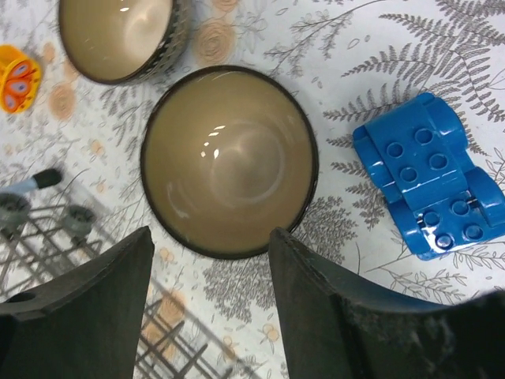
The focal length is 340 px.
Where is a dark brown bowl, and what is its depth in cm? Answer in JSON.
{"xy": [229, 157], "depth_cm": 27.4}
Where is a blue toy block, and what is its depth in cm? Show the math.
Position in the image: (430, 173)
Edge pixels: (395, 109), (469, 245)
Size in pixels = √((469 - 395)² + (245 - 109)²) = 155 px
Physical size ≈ 9.3 cm
Distance = focal length · physical size / size in pixels = 340 · 9.3 / 155 = 20.4 cm
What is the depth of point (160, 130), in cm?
23.6
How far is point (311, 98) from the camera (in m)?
0.252
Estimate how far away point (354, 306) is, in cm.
6.4
